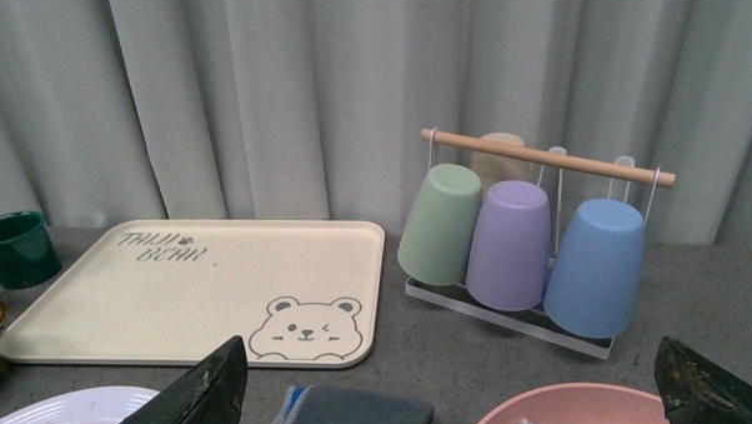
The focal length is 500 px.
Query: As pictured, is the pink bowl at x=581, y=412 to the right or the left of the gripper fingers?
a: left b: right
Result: b
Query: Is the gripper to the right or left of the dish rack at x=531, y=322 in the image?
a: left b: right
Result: a
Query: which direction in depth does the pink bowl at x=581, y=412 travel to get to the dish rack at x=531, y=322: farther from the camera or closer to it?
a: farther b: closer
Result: a
